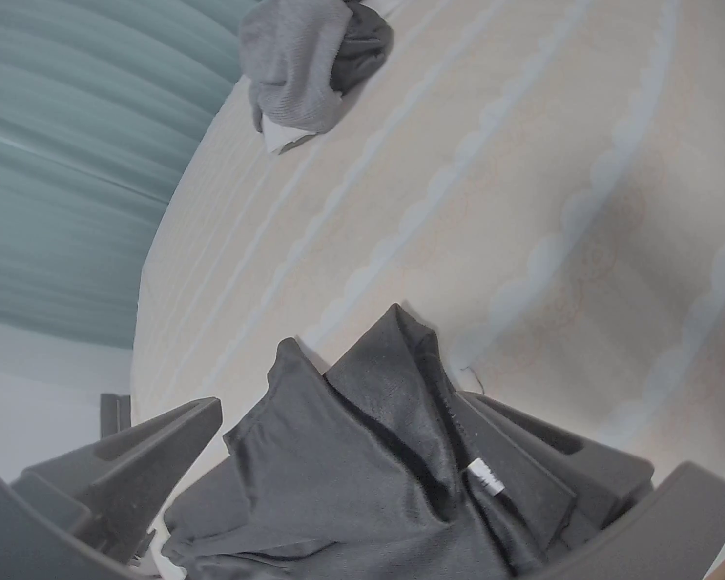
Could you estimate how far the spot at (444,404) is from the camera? Roughly 0.121 m from the viewpoint.
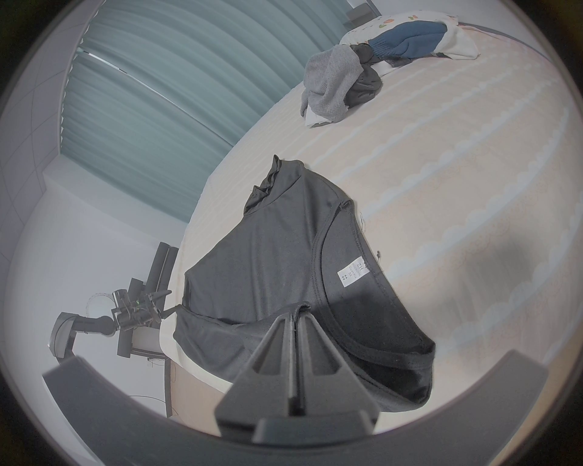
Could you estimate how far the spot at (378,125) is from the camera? Roughly 0.211 m from the viewpoint.
